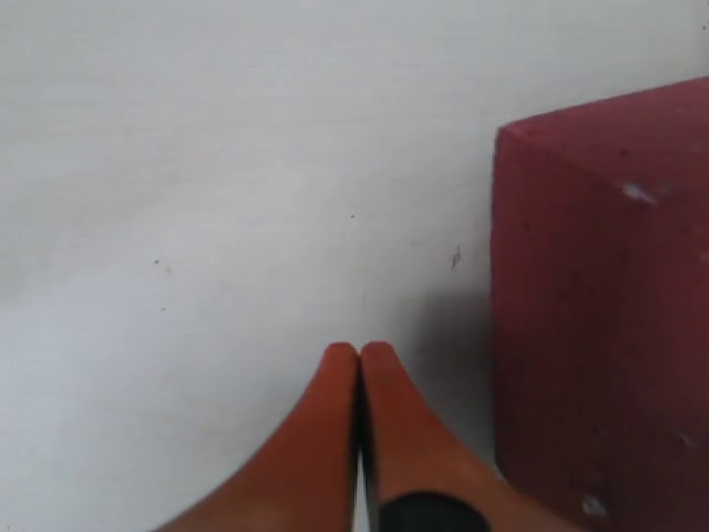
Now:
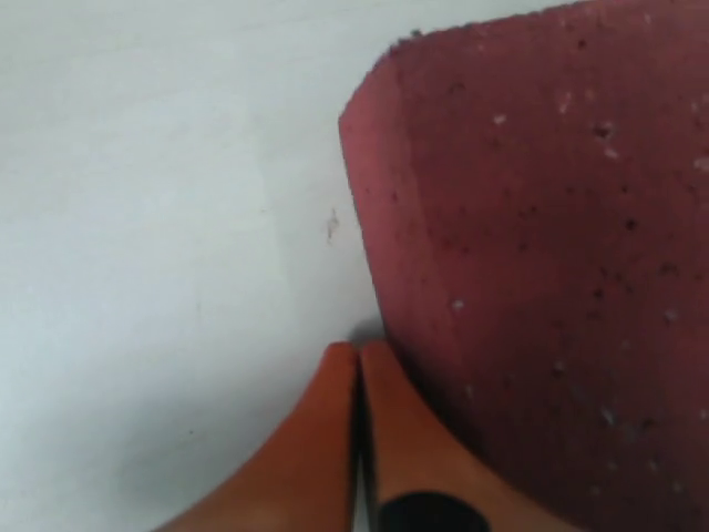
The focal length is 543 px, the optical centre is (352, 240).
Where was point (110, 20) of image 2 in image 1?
[330, 100]
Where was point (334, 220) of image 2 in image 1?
[458, 254]
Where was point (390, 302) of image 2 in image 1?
[501, 315]
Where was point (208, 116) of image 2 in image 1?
[384, 172]
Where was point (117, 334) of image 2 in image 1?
[309, 312]
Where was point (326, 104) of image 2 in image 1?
[461, 173]
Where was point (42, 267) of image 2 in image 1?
[267, 260]
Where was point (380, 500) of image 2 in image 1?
on the gripper
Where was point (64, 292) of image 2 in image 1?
[279, 278]
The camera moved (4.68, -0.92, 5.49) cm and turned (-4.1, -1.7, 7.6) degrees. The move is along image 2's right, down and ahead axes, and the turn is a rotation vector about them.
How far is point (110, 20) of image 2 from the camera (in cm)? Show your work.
Same point in image 1: (330, 100)
Lens distortion: small
With the camera's turn undone = (330, 100) rotated by (4.1, 1.7, -7.6) degrees = (324, 61)
Disparity in x = 324 − 110 = 214 px
Pixels from centre = 324 − 352 = -28 px
Depth = (focal length × move right − pixels from centre × move ahead) / disparity = (543 × 4.68 − (-28) × 5.49) / 214 = (2541.24 − (-153.72)) / 214 = 2694.96 / 214 = 12.6 cm
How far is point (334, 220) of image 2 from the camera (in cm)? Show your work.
Same point in image 1: (458, 254)
Lens distortion: small
With the camera's turn undone = (458, 254) rotated by (4.1, 1.7, -7.6) degrees = (473, 200)
Disparity in x = 473 − 334 = 139 px
Pixels from centre = 473 − 352 = 121 px
Depth = (focal length × move right − pixels from centre × move ahead) / disparity = (543 × 4.68 − 121 × 5.49) / 139 = (2541.24 − 664.29) / 139 = 1876.95 / 139 = 13.5 cm
